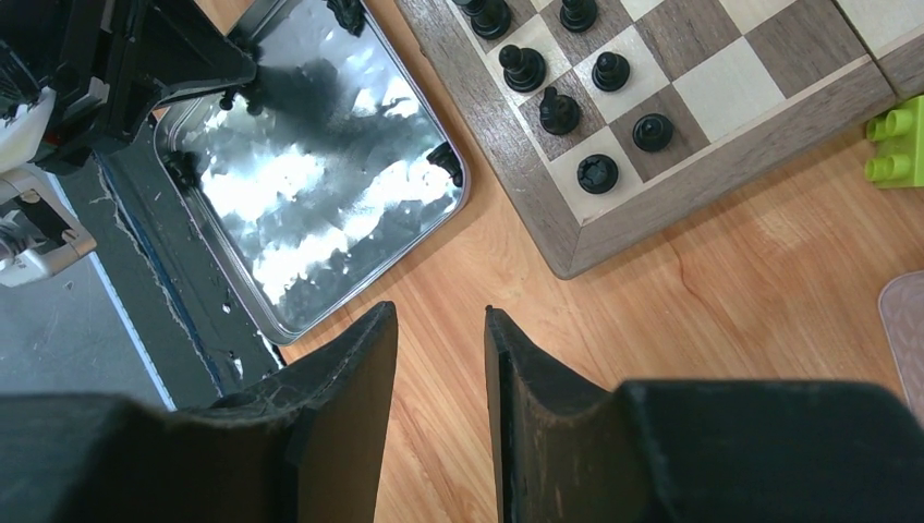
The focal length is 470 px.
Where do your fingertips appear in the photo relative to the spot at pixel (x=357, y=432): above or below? The fingertips appear above the spot at pixel (x=357, y=432) in the photo.
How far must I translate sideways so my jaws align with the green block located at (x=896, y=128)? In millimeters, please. 164 millimeters right.
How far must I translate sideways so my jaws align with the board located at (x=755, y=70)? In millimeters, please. 124 millimeters right.
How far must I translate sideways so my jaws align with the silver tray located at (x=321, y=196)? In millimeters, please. 80 millimeters left.
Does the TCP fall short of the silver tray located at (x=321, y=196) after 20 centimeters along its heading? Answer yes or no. No
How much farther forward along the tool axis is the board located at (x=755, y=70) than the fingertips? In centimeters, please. About 9.4 centimeters.
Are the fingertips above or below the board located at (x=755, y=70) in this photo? In the photo, the fingertips are below the board located at (x=755, y=70).
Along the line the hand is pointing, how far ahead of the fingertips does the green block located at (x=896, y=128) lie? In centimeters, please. Around 6.3 centimeters forward.
